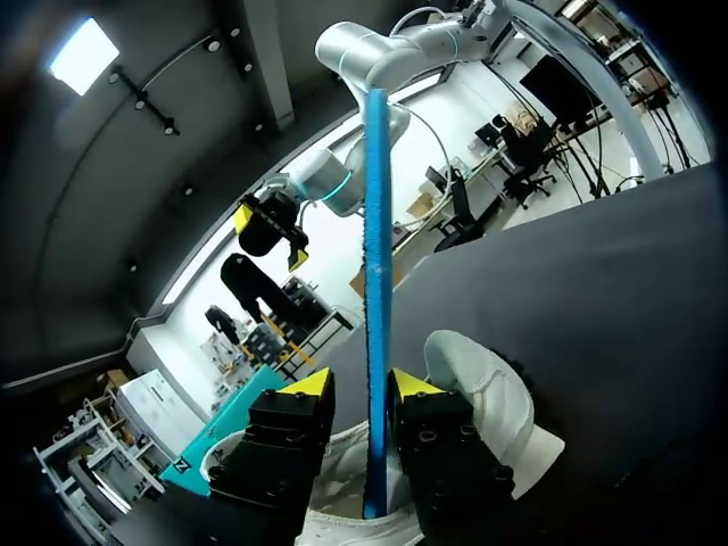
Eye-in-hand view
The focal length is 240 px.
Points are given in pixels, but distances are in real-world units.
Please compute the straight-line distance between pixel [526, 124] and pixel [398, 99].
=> 2.12 m
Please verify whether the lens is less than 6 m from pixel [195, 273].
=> yes
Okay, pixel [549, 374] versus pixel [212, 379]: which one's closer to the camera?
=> pixel [549, 374]
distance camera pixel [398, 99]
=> 3.20 m
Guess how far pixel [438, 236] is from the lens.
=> 3.12 m
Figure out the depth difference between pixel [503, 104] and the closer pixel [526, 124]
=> 1.08 m
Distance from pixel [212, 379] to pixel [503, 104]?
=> 7.28 m
